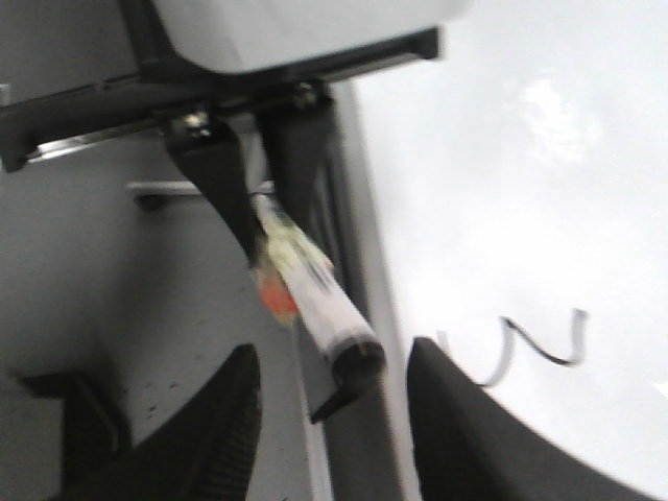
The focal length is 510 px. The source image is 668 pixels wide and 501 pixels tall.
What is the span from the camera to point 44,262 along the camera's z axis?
1153 millimetres

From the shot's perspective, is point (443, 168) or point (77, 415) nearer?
point (443, 168)

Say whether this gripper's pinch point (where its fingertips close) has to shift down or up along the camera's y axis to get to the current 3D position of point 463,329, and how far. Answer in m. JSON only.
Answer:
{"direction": "down", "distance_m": 0.023}

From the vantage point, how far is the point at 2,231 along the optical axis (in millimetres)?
1167

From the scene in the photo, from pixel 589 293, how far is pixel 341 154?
0.680 feet

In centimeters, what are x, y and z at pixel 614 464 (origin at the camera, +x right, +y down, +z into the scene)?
(13.1, 10.7, 24.5)

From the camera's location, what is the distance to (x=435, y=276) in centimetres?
33.1

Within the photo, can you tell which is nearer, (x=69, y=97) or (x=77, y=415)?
(x=69, y=97)

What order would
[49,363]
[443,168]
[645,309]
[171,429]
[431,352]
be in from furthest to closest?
[49,363], [443,168], [645,309], [431,352], [171,429]

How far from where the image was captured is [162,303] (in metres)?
1.16

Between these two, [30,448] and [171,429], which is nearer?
[171,429]

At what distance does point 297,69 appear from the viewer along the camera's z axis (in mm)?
172

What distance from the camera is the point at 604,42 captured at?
30.0 cm

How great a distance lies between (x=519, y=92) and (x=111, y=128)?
0.831ft

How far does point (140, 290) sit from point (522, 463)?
1.20 meters

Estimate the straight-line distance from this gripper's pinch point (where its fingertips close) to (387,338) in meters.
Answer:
0.23

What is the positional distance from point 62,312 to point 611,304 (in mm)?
1123

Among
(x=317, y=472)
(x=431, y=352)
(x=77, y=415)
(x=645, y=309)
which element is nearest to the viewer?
(x=431, y=352)

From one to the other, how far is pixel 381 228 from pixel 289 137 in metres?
0.20

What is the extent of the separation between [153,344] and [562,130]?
100.9 centimetres

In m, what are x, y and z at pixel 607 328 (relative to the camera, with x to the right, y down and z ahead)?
(0.137, 0.045, 0.261)

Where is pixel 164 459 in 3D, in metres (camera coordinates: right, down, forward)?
(-0.024, 0.030, 0.070)

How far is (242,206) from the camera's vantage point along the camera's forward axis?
18.6 centimetres

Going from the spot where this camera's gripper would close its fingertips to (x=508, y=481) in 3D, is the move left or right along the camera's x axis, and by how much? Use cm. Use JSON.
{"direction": "right", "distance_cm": 2.0}

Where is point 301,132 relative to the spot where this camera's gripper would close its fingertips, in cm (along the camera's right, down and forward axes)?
(-1.4, -7.0, 6.2)

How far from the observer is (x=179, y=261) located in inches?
47.76

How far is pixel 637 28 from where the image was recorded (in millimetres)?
290
